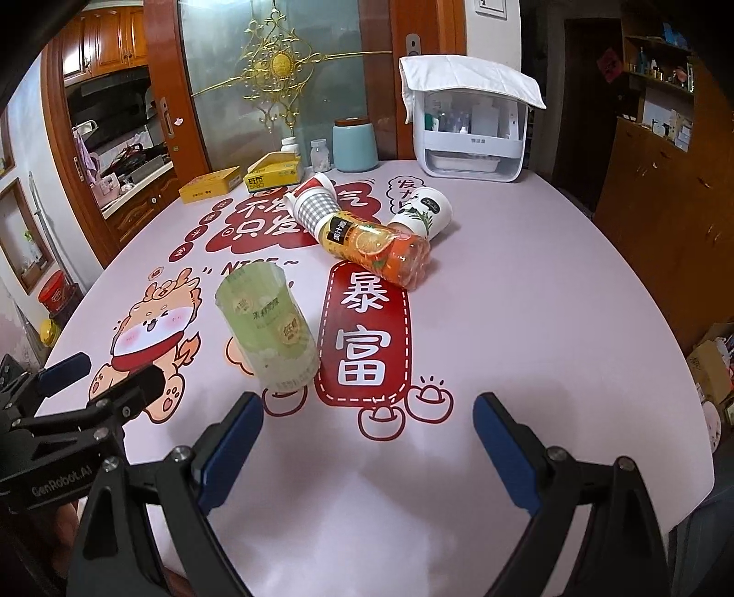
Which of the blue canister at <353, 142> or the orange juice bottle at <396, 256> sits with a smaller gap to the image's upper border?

The blue canister

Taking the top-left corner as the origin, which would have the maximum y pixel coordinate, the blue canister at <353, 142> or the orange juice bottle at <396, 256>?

The orange juice bottle

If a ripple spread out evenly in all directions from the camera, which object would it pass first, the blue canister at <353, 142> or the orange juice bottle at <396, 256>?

The orange juice bottle

